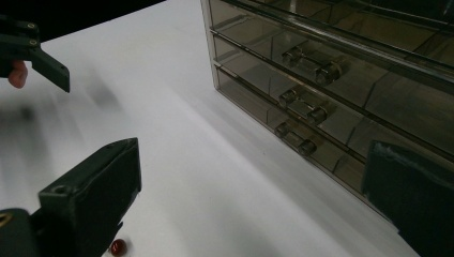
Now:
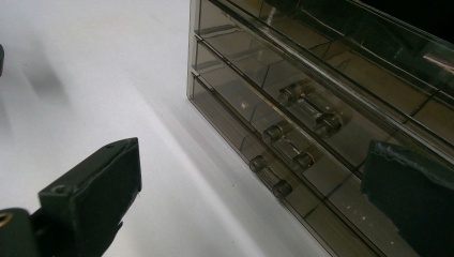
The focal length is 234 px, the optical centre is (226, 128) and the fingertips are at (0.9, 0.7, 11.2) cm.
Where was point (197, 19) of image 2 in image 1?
[209, 16]
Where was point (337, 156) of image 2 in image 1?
[343, 101]
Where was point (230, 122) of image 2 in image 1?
[254, 100]
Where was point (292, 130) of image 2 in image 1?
[305, 91]
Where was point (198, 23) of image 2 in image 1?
[211, 19]
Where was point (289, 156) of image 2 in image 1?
[303, 113]
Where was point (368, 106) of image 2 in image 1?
[364, 50]
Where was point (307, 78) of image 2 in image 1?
[305, 39]
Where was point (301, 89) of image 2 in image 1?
[301, 50]
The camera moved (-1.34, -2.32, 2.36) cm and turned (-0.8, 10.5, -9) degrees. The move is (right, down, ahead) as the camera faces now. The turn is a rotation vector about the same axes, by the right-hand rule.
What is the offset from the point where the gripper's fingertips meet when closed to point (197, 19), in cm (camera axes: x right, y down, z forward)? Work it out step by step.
In image 1: (209, 16)
Lens distortion: small
Corrected for the turn = (209, 16) rotated by (0.8, -10.5, 9) degrees = (184, 4)
Parallax in y = 4 − 19 = -15 px
Pixels from centre = 4 − 128 = -124 px
Depth = (focal length × move down − pixels from centre × move ahead) / parallax = (234 × (-2.32) − (-124) × 2.36) / (-15) = (-542.88 − (-292.64)) / (-15) = -250.24 / (-15) = 16.7 cm
Right of the camera = (x − centre x) × depth / focal length = (197 − 226) × 16.7 / 234 = -2.1 cm
Down from the camera = (y − centre y) × depth / focal length = (19 − 128) × 16.7 / 234 = -7.8 cm
From the fingertips = (right, down, depth) − fingertips = (-2.1, -7.8, 16.7) − (0.9, 0.7, 11.2) = (-3.0, -8.5, 5.5) cm
Between the fingers? no
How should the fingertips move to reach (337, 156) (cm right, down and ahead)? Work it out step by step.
In image 1: (343, 101)
Lens distortion: small
Corrected for the turn = (343, 101) rotated by (0.8, -10.5, 9) degrees = (296, 114)
Parallax in y = 114 − 156 = -42 px
Pixels from centre = 114 − 128 = -14 px
Depth = (focal length × move down − pixels from centre × move ahead) / parallax = (234 × (-2.32) − (-14) × 2.36) / (-42) = (-542.88 − (-33.04)) / (-42) = -509.84 / (-42) = 12.1 cm
Right of the camera = (x − centre x) × depth / focal length = (337 − 226) × 12.1 / 234 = 5.7 cm
Down from the camera = (y − centre y) × depth / focal length = (156 − 128) × 12.1 / 234 = 1.4 cm
From the fingertips = (right, down, depth) − fingertips = (5.7, 1.4, 12.1) − (0.9, 0.7, 11.2) = (4.8, 0.7, 0.9) cm
Between the fingers? maybe
